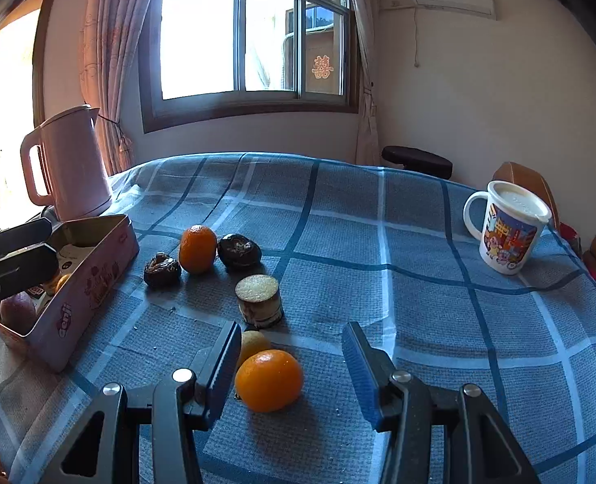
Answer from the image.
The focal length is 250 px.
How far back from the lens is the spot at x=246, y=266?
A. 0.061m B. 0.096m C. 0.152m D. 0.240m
D
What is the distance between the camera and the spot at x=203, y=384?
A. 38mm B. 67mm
B
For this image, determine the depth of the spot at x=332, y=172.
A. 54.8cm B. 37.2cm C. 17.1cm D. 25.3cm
B
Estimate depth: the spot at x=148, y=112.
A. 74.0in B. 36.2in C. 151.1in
B
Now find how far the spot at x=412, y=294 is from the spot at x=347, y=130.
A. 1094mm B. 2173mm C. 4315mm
B
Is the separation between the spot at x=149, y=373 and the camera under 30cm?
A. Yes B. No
A
